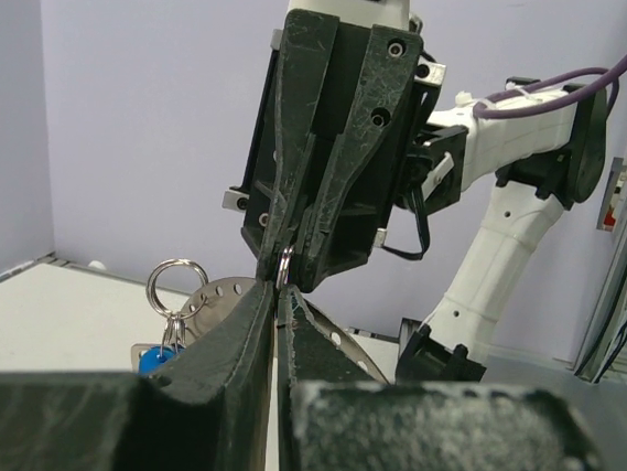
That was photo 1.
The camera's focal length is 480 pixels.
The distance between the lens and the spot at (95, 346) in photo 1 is 69 centimetres.
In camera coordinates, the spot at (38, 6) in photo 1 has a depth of 83 centimetres.
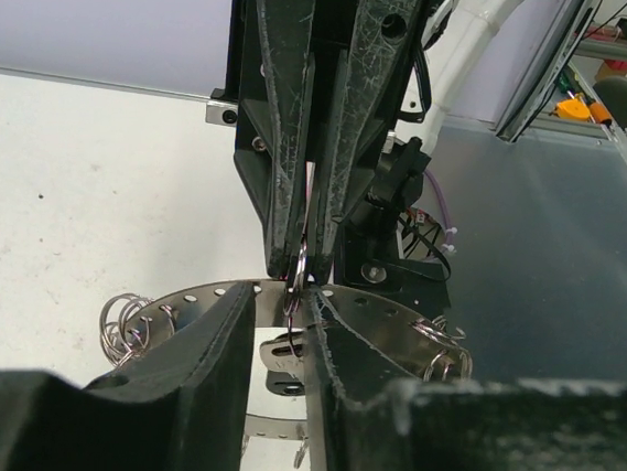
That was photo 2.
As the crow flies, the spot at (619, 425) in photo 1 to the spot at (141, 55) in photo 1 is 95 centimetres.
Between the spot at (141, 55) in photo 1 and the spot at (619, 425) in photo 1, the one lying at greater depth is the spot at (141, 55) in photo 1.
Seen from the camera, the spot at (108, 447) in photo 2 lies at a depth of 4 centimetres.
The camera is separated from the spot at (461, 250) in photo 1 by 80 centimetres.
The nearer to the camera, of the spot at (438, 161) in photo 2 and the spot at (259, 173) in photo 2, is the spot at (259, 173) in photo 2.
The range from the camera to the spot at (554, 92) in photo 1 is 46 centimetres.
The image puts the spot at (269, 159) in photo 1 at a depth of 21 centimetres.
